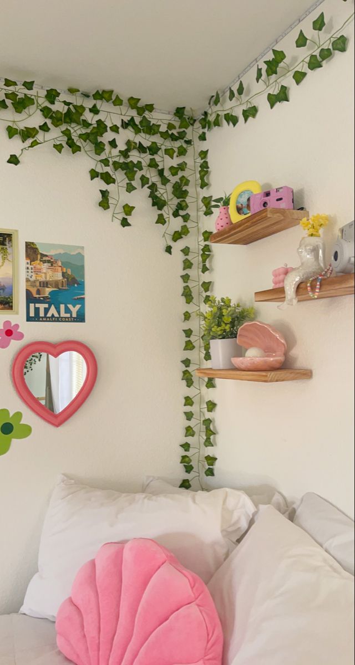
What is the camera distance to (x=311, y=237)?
1.14 metres

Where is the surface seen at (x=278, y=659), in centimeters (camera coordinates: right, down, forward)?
(21, 67, 105)

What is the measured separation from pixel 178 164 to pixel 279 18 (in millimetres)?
669

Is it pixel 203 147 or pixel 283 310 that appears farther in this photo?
pixel 203 147

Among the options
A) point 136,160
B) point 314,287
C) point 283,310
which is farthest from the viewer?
point 136,160

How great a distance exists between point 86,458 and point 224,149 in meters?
1.11

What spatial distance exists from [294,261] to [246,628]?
2.86ft

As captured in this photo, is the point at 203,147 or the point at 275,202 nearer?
the point at 275,202

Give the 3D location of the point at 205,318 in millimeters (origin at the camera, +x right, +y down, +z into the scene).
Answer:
(88, -45, 1616)

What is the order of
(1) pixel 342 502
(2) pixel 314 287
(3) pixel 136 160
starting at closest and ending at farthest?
1. (1) pixel 342 502
2. (2) pixel 314 287
3. (3) pixel 136 160

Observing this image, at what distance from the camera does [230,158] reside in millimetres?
1506

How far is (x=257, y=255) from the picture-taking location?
143 centimetres

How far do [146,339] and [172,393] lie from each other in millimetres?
222

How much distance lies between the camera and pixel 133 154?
187 centimetres

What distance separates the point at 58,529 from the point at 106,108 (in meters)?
1.43

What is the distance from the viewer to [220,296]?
166 cm

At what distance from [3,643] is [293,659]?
32.6 inches

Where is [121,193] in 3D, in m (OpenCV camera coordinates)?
(-0.20, -0.50, 1.85)

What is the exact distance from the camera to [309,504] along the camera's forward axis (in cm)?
113

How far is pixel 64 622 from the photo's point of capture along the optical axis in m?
1.33

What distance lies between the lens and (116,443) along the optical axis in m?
1.81

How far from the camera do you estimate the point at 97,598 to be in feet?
4.30
